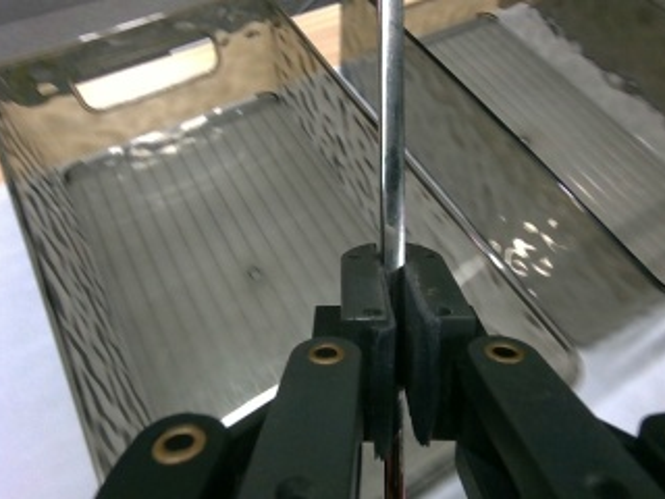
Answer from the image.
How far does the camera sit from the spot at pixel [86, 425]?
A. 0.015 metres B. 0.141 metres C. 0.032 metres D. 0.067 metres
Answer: B
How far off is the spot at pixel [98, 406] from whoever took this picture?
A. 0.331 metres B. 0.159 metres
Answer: B
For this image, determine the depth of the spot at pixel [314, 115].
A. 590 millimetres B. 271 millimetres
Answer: B
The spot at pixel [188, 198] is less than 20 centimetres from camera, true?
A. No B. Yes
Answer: A
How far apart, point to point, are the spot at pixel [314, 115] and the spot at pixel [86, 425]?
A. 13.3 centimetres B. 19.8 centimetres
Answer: B
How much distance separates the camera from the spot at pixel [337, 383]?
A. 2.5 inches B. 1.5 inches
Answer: A
